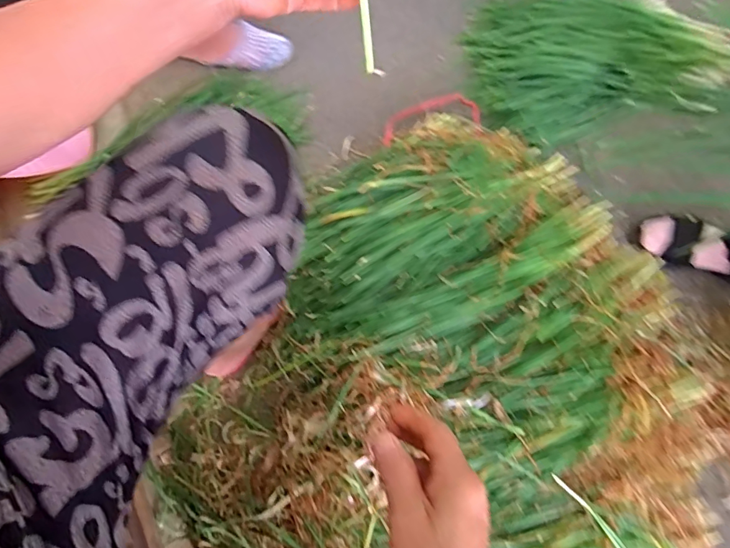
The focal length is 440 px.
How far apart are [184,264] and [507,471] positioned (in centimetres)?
48.4

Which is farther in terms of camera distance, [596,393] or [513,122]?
[513,122]

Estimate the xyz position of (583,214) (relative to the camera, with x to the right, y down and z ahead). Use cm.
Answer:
(31.7, -8.7, 65.1)

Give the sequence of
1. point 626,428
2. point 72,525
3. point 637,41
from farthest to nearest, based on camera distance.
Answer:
point 637,41 > point 626,428 > point 72,525

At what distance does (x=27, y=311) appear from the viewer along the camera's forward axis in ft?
0.89

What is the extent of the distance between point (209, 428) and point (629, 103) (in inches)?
34.55

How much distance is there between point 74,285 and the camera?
10.68 inches

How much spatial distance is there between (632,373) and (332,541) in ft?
1.46

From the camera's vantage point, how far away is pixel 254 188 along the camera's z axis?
28.9 centimetres

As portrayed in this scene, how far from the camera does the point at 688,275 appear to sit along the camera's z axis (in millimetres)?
736

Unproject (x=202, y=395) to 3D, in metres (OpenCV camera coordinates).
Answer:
(-0.235, 0.175, 0.627)

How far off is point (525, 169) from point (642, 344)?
287 millimetres

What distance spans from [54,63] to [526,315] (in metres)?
0.56

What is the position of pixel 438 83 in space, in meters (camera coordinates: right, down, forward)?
(0.143, -0.372, 0.843)

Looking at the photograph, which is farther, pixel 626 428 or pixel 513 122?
pixel 513 122

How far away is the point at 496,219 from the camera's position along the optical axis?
0.63 m

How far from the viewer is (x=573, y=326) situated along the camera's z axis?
1.954 ft

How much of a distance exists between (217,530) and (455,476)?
0.42m

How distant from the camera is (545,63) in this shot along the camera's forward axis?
0.79m

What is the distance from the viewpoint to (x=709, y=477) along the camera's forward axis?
634 mm

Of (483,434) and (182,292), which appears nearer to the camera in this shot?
(182,292)

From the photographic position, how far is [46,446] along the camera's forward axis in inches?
11.22

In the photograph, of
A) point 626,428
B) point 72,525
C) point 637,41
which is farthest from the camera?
point 637,41
